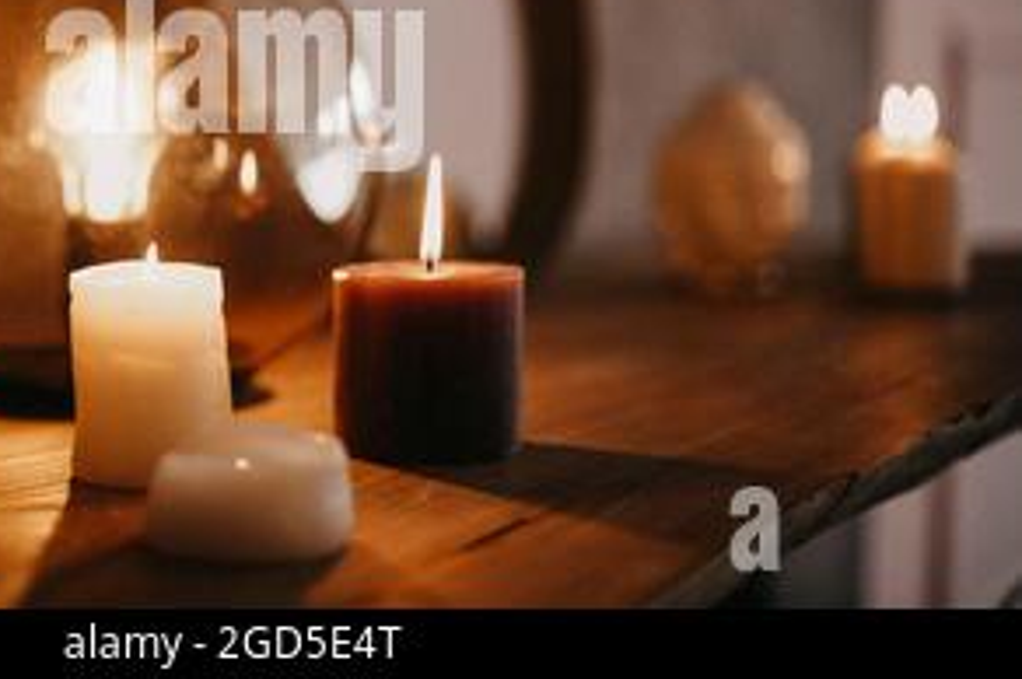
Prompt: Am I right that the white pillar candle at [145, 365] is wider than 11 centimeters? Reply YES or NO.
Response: NO.

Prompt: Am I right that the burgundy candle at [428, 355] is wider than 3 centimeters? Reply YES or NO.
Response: YES.

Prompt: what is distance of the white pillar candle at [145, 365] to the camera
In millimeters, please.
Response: 1067

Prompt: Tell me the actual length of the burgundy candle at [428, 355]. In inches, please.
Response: 4.5

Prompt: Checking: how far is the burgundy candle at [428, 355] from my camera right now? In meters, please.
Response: 1.116

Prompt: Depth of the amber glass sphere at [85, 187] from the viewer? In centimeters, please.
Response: 115.9

